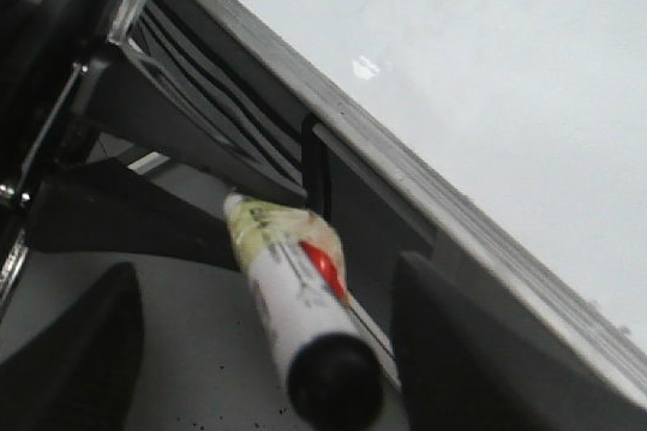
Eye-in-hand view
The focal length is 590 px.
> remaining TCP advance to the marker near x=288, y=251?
18 mm
